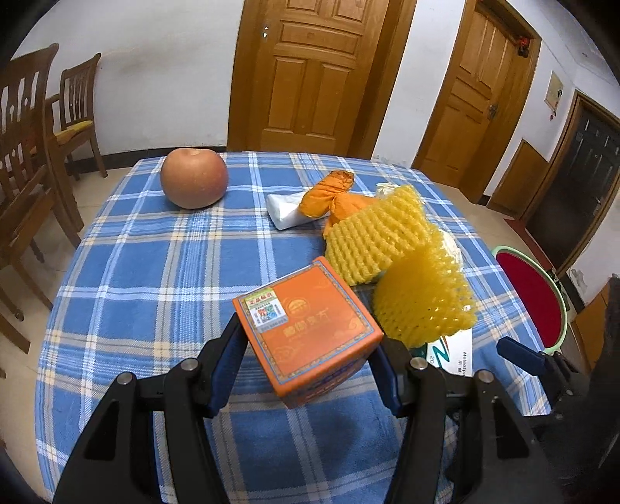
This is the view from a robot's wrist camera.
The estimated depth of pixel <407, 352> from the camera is 0.08m.
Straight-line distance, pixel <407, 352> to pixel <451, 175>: 2.48m.
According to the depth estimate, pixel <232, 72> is 1.02m from the camera.
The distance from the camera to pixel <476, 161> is 1.78m.
